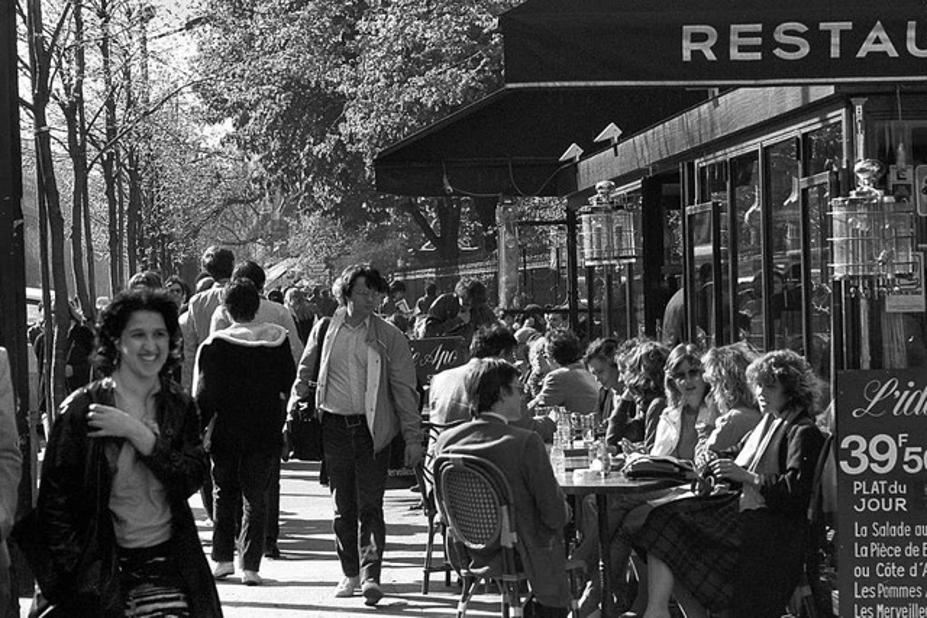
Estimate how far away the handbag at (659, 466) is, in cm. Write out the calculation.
Endpoints: (621, 469), (695, 472)
Physical size ≈ 36.0 cm
Size in the image = √((695 - 621)² + (472 - 469)²) = 74 px
Focal length ≈ 1720 px
Distance = focal length × physical size / size in the image = 1720 × 36.0 / 74 = 836.8 cm
